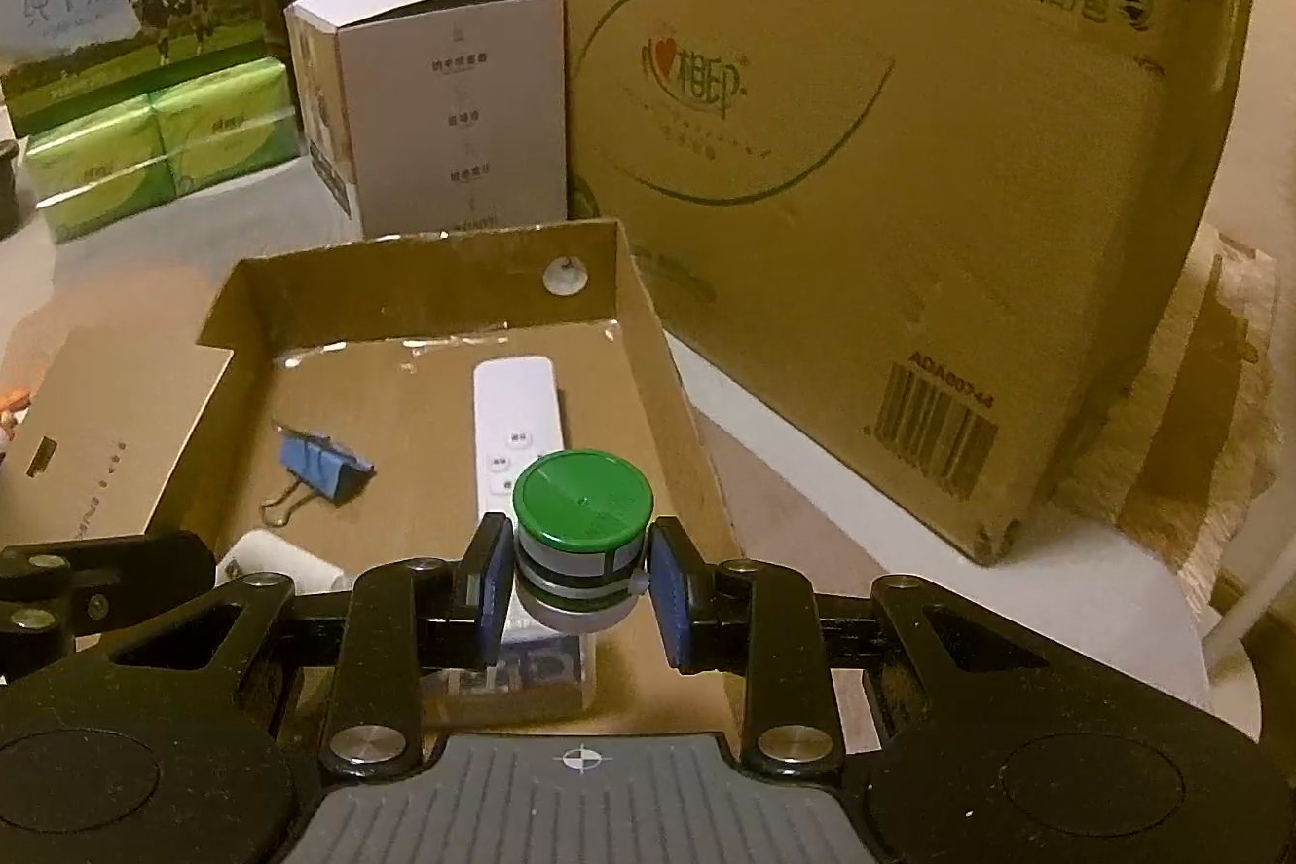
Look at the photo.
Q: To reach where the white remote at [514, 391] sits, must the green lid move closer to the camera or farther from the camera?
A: farther
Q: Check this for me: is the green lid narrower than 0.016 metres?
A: No
